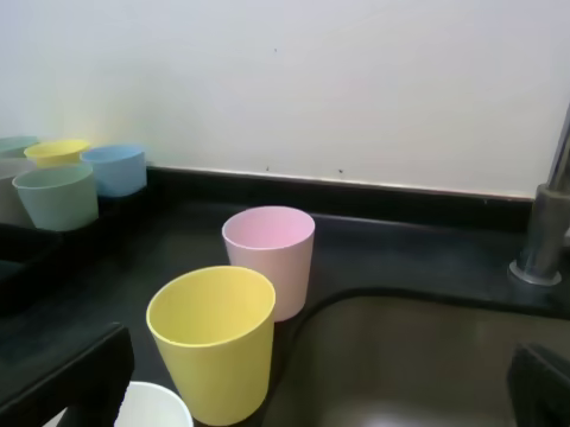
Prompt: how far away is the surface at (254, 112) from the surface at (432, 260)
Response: 29.1 centimeters

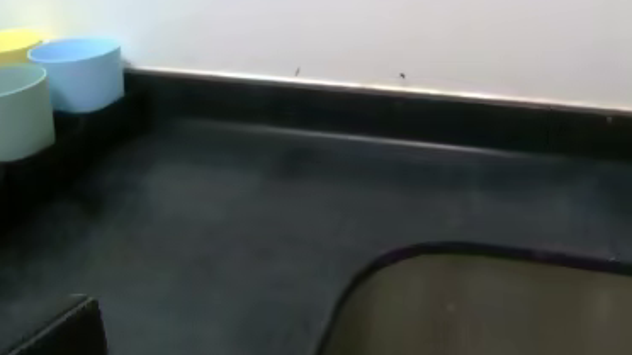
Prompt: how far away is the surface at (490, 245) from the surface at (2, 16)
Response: 55.2 centimeters

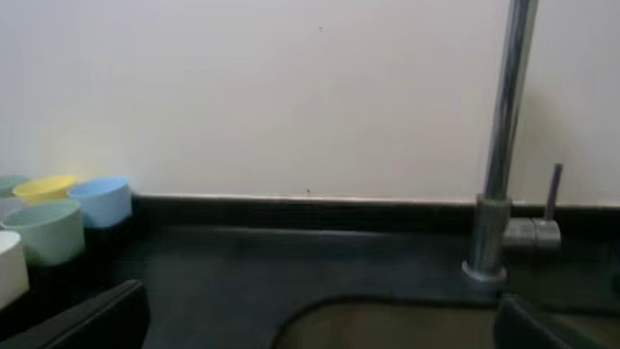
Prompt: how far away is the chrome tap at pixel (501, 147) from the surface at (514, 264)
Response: 15.8 centimeters

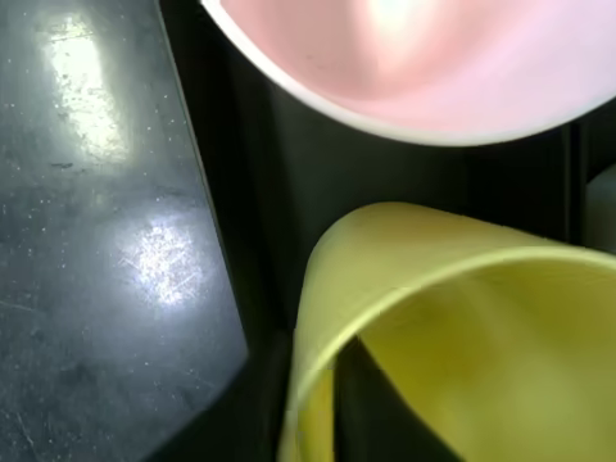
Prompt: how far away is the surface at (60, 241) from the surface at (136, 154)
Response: 4.1 centimeters

